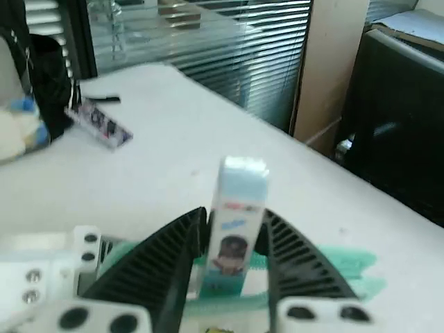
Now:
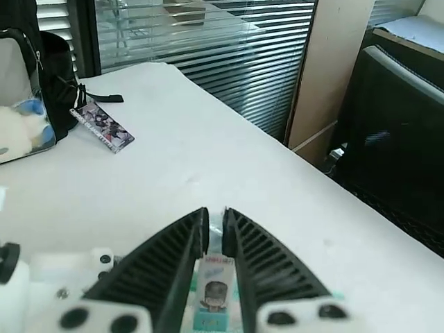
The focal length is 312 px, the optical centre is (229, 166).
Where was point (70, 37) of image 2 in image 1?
[63, 40]
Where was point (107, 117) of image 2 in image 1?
[104, 117]
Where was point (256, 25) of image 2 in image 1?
[252, 25]
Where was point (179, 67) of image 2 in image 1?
[178, 68]
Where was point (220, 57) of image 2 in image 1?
[219, 58]
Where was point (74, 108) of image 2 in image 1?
[69, 108]
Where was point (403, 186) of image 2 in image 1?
[417, 173]
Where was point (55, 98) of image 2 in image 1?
[48, 97]
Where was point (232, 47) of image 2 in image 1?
[230, 48]
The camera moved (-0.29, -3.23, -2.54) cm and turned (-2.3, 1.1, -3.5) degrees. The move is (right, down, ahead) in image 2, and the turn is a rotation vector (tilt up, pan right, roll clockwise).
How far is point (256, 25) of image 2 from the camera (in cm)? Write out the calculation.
Match in image 1: (252, 25)
Lens distortion: small
Corrected for the turn = (252, 25) rotated by (2.3, -1.1, 3.5) degrees = (255, 11)
Shift in y = 11 − 25 = -14 px
Pixels from centre = 11 − 166 = -155 px
Depth = (focal length × move down − pixels from centre × move ahead) / shift = (312 × (-3.23) − (-155) × (-2.54)) / (-14) = (-1007.76 − 393.7) / (-14) = -1401.46 / (-14) = 100.1 cm
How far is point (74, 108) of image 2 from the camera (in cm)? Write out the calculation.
Match in image 1: (69, 108)
Lens distortion: small
Corrected for the turn = (69, 108) rotated by (2.3, -1.1, 3.5) degrees = (64, 84)
Shift in y = 84 − 108 = -24 px
Pixels from centre = 84 − 166 = -82 px
Depth = (focal length × move down − pixels from centre × move ahead) / shift = (312 × (-3.23) − (-82) × (-2.54)) / (-24) = (-1007.76 − 208.28) / (-24) = -1216.04 / (-24) = 50.7 cm
